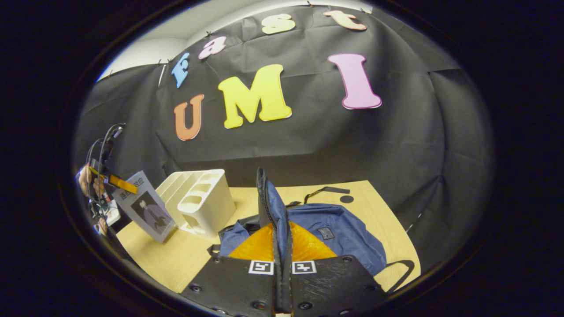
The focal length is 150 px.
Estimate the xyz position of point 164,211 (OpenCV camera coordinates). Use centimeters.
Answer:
(-41.5, 16.7, 37.8)

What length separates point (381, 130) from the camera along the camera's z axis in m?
0.440

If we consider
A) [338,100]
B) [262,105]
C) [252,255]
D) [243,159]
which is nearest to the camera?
[252,255]

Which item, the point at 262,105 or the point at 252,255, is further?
the point at 262,105

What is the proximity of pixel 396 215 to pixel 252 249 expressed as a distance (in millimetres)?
756

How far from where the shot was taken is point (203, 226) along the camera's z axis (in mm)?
355

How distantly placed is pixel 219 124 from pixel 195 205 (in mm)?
481

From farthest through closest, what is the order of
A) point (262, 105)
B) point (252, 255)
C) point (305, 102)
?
point (262, 105)
point (305, 102)
point (252, 255)

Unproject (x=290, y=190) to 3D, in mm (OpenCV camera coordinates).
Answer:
(52, 97, 652)

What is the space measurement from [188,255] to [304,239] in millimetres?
416

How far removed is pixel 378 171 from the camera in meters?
0.523

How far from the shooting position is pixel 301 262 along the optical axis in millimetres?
69

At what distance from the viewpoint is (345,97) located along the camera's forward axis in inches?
16.60

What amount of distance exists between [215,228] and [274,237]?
0.361 m

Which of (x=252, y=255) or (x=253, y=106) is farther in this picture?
(x=253, y=106)

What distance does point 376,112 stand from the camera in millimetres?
410

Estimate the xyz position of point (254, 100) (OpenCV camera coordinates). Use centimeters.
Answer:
(-11.2, -35.9, 56.8)

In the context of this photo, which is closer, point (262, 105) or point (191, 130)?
point (262, 105)

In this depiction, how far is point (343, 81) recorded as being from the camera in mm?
398

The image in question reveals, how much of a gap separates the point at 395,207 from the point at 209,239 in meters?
0.795

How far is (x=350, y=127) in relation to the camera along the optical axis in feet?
1.562

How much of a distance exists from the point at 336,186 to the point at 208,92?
880 millimetres

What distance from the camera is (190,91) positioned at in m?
0.672
